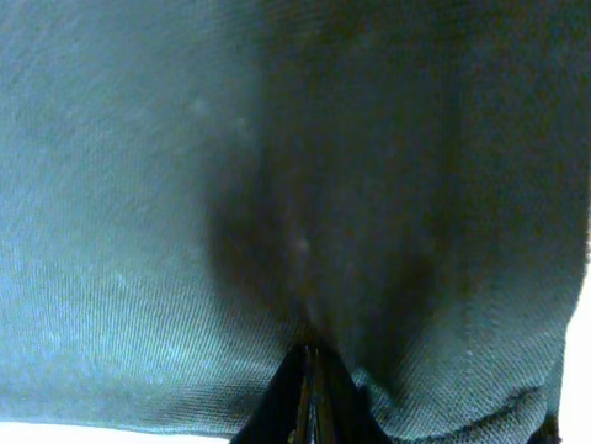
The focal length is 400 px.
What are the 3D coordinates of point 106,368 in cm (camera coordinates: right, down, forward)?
(-5.3, 4.1, 11.5)

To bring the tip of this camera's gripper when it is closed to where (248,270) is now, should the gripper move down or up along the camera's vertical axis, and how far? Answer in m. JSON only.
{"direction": "up", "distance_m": 0.023}

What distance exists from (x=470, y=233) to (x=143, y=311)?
0.080 meters

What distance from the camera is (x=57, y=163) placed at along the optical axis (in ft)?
0.281

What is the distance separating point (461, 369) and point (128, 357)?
8.6cm

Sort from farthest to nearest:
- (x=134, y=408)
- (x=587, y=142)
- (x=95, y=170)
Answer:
(x=134, y=408), (x=95, y=170), (x=587, y=142)

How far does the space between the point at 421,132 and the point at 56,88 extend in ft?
0.225

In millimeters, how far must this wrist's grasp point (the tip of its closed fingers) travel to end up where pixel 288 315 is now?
13

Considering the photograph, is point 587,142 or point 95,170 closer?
point 587,142

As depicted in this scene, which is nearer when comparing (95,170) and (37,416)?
(95,170)

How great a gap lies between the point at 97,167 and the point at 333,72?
0.053m

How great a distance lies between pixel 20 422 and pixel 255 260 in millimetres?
109

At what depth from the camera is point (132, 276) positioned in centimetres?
9.9

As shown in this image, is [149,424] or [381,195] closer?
[381,195]

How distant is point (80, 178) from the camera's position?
87 millimetres

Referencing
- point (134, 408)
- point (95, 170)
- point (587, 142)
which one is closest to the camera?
point (587, 142)

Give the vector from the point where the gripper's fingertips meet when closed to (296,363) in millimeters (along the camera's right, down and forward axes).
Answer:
(-4, -6, -14)

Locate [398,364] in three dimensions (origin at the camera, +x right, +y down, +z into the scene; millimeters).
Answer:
(24, 33, 92)

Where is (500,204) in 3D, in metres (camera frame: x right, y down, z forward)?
(0.038, -0.003, 0.073)

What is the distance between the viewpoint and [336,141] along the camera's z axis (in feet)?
0.247

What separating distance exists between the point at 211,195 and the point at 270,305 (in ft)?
0.099

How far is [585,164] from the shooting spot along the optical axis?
65mm

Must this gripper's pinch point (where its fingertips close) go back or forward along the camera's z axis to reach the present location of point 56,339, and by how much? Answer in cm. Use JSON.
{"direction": "forward", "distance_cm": 1.8}

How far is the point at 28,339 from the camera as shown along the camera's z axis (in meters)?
0.115

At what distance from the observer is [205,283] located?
0.096 meters

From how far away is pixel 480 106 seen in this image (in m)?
0.066

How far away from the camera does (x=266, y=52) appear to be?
0.068 metres
